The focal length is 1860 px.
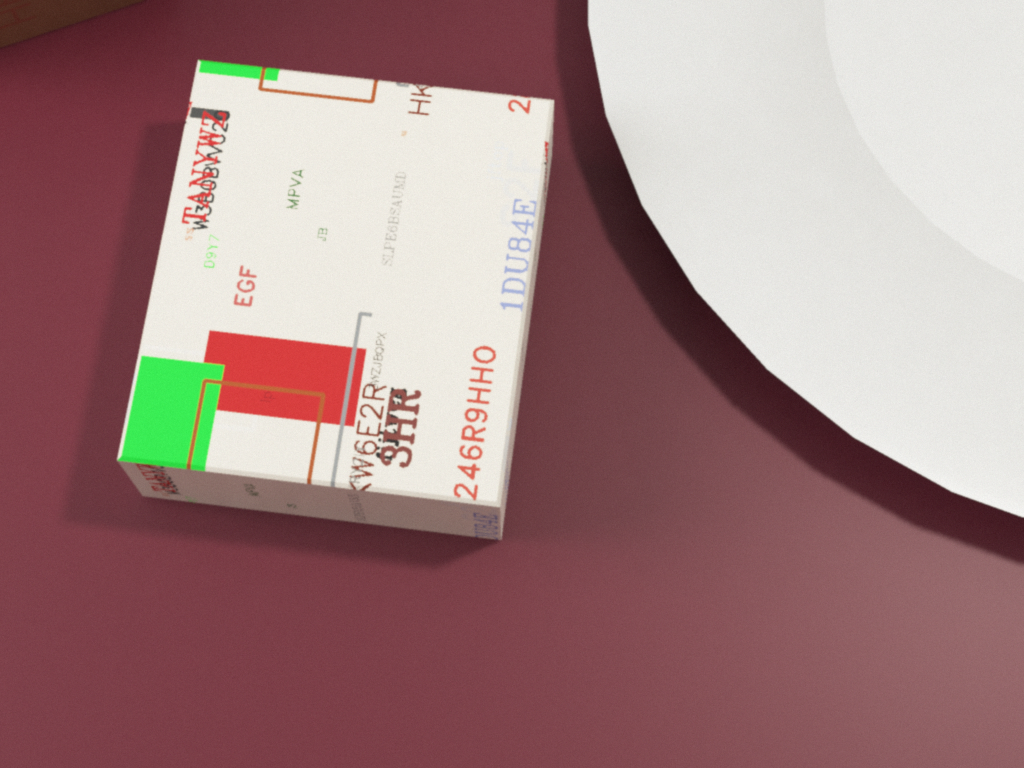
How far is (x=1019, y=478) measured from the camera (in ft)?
1.24

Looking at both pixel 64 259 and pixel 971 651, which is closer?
pixel 971 651

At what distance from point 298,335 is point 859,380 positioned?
0.379 feet

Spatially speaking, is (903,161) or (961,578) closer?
(961,578)

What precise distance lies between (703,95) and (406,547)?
0.387 ft

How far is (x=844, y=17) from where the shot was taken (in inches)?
16.67

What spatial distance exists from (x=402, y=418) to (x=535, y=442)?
0.128 ft

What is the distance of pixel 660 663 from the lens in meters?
0.38

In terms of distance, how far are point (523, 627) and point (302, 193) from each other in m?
0.10

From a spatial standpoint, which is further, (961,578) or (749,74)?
(749,74)

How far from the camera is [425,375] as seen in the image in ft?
1.22

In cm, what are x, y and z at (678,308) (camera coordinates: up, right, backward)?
(1.6, 3.6, -40.5)

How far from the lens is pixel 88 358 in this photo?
402 millimetres

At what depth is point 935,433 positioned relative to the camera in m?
0.38

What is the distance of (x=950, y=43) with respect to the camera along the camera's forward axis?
42.1cm

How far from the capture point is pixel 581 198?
0.41 meters

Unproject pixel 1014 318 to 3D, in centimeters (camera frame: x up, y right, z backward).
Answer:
(1.4, 10.7, -39.7)
